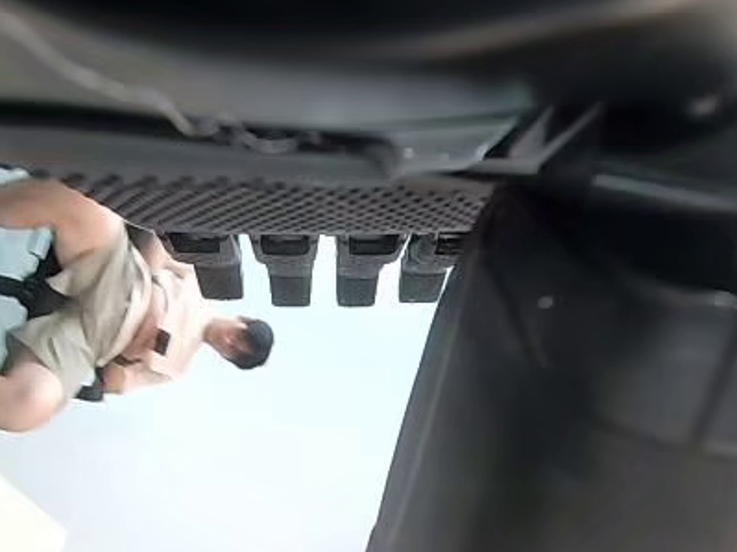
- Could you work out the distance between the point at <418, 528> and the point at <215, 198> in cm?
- 5.5 cm
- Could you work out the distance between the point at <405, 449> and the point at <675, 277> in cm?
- 3.6 cm
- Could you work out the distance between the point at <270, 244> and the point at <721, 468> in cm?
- 10.0 cm
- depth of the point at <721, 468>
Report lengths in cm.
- 4.5 cm
